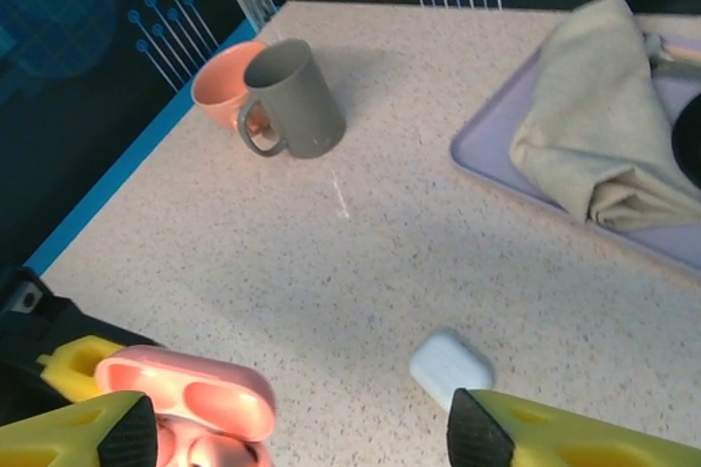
Measured along the approach axis, the fingertips are short of the pink case @ (201, 396) by 5.0 cm.
For the fingers to line up with the pink case @ (201, 396), the hand should shift 2.9 cm left.
Laterally, the pink earbud @ (218, 460) lies away from the gripper tips by 2.3 cm left.
